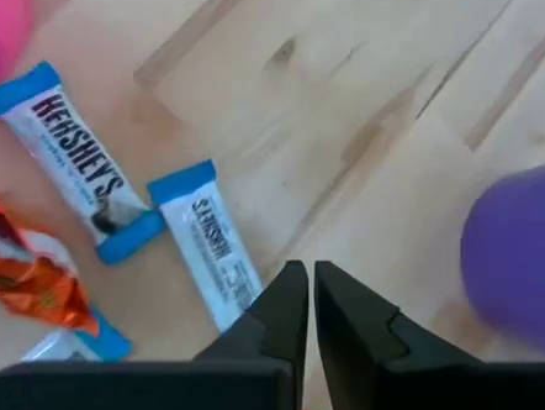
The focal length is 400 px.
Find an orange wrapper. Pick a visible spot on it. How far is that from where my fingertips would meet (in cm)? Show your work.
Where the fingertips would meet: at (311, 277), depth ≈ 11.0 cm
Orange wrapper: at (6, 259), depth ≈ 15.9 cm
Forward = object depth - fingertip depth = 15.9 - 11.0 = 4.9 cm
Right of the fingertips ≈ -11.8 cm
Down from the fingertips ≈ 0.2 cm
Total distance = √(forward² + right² + down²) = √(4.9² + (-11.8)² + 0.2²) = 12.8 cm
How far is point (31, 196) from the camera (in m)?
0.185
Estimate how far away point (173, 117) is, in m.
0.203
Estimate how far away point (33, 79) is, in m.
0.179
